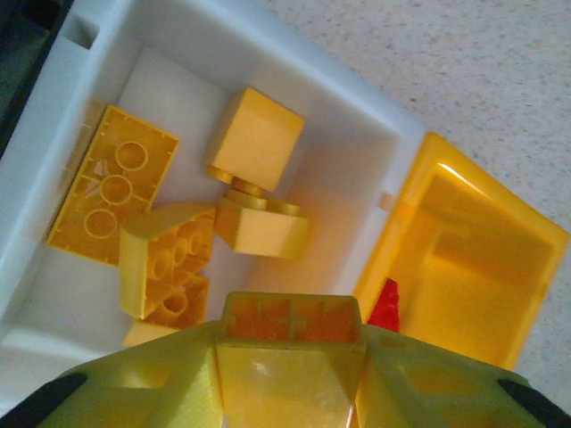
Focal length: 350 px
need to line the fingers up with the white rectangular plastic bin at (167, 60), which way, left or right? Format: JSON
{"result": "left"}
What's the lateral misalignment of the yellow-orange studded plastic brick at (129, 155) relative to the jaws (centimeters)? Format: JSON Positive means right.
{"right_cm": -6.9}
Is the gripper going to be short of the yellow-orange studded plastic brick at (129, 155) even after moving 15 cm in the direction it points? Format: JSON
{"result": false}
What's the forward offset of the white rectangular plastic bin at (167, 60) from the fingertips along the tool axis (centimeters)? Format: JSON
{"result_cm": 11.1}
